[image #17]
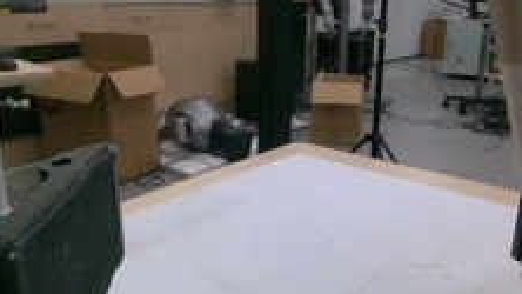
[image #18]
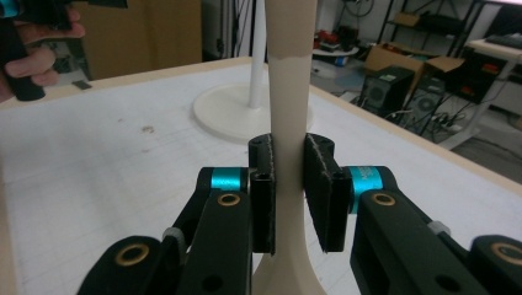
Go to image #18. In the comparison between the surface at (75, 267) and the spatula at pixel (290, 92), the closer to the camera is the spatula at pixel (290, 92).
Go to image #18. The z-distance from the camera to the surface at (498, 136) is 1805 mm.
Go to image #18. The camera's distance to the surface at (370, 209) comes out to 63 mm.
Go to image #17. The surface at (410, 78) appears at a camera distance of 4764 mm.
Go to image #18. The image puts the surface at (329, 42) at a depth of 2680 mm.
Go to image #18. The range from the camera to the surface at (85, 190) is 296 mm.
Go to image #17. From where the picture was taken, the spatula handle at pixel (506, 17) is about 214 mm away.
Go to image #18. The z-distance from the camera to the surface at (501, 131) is 1886 mm.
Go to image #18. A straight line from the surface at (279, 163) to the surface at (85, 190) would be 290 mm long.
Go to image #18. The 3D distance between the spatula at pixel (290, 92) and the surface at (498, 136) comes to 2355 mm.
